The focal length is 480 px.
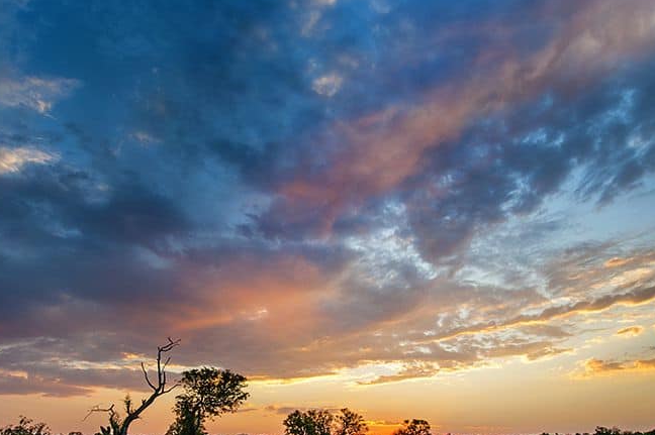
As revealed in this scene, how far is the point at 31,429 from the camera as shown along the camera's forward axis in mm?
16366

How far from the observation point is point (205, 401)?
52011 mm

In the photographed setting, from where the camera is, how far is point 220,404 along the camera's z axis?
174 feet

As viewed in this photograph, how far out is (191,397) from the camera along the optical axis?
5140 cm

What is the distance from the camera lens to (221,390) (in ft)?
177
